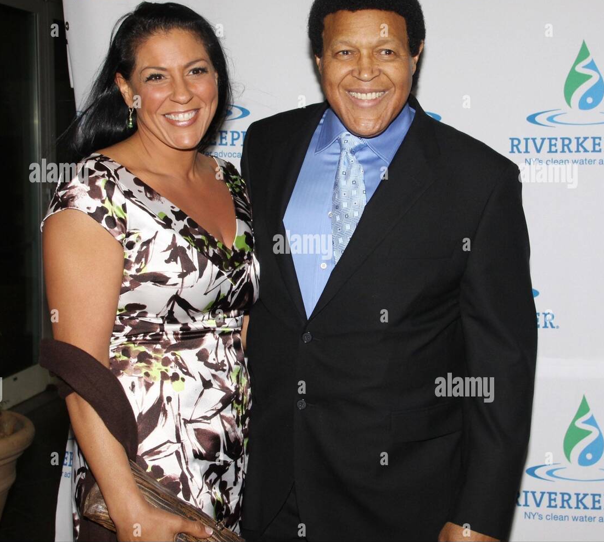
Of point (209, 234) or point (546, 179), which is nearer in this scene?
point (209, 234)

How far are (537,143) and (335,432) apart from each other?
5.22 feet

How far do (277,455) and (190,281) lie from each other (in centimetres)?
53

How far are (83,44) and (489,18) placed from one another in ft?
5.20

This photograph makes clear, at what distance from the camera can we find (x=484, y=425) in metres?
1.88

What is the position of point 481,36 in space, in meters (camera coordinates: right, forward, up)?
(0.70, 2.90, 0.91)

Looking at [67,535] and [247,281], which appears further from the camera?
[67,535]

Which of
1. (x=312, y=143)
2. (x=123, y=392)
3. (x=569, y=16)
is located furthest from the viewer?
(x=569, y=16)

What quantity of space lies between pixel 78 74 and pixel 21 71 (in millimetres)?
3561

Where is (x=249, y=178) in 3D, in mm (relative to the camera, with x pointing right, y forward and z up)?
(-157, 2227, 276)

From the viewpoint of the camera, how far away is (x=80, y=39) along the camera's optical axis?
2914mm

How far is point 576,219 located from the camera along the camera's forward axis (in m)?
2.92

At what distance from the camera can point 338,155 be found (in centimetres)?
205

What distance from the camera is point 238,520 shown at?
79.1 inches

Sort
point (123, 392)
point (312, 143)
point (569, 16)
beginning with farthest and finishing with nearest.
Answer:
point (569, 16)
point (312, 143)
point (123, 392)

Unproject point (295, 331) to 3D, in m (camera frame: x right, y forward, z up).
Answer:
(-0.02, 1.92, -0.16)

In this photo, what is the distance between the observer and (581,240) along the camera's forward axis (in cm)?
292

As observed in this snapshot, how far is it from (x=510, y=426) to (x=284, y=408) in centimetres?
58

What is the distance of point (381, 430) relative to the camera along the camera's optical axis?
1896 mm

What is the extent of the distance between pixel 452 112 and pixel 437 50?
25 cm

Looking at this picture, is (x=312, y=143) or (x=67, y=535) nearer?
(x=312, y=143)

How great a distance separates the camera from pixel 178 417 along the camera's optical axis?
6.04ft

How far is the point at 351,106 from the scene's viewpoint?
6.32 feet
